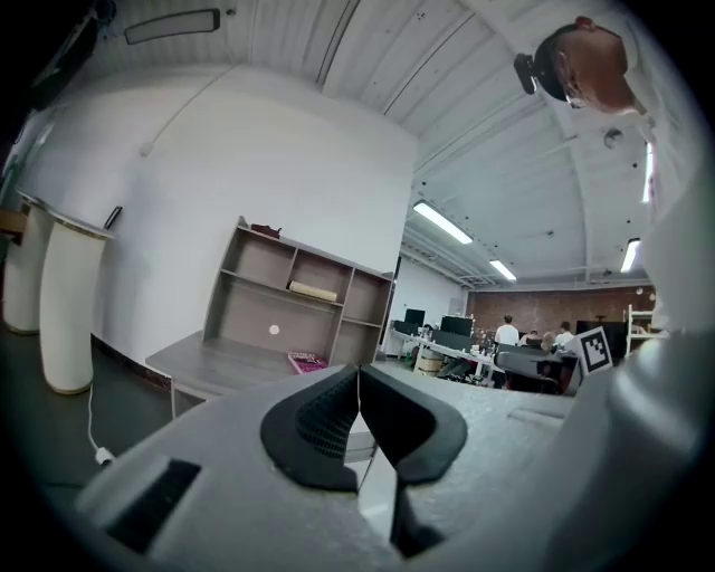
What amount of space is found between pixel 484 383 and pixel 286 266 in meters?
3.004

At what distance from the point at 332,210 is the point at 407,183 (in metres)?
0.745

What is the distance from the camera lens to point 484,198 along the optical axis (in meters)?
1.966

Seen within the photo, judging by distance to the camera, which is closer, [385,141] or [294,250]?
[294,250]

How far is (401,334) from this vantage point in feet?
11.881

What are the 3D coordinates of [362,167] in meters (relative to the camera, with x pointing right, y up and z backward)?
(0.033, 0.857, -1.099)

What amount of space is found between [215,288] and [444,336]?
309.4 centimetres

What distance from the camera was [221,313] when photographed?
72.2cm

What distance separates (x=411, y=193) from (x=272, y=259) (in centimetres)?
237.4

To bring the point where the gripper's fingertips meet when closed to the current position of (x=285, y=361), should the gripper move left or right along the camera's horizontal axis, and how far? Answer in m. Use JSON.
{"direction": "left", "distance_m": 0.360}

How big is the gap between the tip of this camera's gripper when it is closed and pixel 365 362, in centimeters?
95.9

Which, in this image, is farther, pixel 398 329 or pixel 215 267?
pixel 398 329

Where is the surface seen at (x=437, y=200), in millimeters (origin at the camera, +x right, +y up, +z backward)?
(1245, 1302, -2356)

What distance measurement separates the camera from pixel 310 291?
75.9 cm

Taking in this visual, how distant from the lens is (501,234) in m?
2.564

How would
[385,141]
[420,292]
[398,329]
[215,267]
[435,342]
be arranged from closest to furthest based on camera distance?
[215,267] < [385,141] < [435,342] < [398,329] < [420,292]

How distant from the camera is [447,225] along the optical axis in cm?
216.3

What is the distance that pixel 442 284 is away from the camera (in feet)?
16.178

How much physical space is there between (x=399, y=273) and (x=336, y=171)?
3.530 metres

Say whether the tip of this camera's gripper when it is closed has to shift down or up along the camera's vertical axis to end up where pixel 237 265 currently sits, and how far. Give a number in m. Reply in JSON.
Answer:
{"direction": "up", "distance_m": 0.147}

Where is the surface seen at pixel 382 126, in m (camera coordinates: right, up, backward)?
(0.225, 1.436, -1.210)

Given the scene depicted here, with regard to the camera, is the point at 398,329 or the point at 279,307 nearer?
the point at 279,307

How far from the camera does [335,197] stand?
1006mm

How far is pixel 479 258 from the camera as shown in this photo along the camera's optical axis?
12.151 feet

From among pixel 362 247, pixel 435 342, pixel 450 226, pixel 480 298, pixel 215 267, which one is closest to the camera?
pixel 215 267

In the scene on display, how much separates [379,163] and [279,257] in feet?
3.415

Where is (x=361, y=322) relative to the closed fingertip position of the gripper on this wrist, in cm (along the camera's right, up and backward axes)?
(1.0, -16.1, -79.8)
